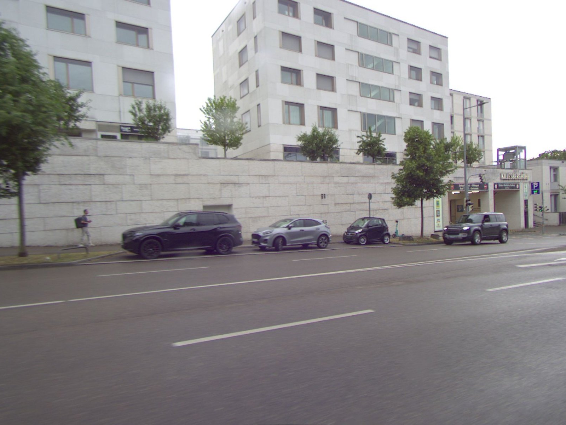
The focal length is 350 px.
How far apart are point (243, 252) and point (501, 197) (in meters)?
41.4

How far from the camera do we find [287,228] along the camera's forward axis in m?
16.6

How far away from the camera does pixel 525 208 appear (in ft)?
142

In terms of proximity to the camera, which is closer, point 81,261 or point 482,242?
point 81,261

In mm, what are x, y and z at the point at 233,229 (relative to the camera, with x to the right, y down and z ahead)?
(-2139, 699, 15101)

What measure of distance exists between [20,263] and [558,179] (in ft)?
199

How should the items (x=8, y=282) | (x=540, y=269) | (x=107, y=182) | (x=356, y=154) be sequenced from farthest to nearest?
(x=356, y=154), (x=107, y=182), (x=540, y=269), (x=8, y=282)

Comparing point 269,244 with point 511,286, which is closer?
point 511,286

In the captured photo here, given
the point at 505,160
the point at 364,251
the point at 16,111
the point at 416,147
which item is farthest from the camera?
the point at 505,160

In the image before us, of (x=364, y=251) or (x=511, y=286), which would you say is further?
(x=364, y=251)

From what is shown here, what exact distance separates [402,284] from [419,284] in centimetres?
35

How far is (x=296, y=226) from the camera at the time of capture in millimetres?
16974

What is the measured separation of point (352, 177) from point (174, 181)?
559 inches

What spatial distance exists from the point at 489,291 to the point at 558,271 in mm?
3824

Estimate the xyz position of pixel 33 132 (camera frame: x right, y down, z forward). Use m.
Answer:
(-7.74, -2.39, 10.98)

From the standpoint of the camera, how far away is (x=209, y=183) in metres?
22.0

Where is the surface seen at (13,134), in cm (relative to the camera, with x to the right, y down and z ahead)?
(-824, -230, 1083)

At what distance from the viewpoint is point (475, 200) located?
159 ft

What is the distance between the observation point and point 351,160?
92.4 feet

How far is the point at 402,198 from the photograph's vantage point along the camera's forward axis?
21.7m

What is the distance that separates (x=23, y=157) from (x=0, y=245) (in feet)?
20.5

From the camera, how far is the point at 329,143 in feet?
89.5

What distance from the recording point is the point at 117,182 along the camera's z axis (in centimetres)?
1936
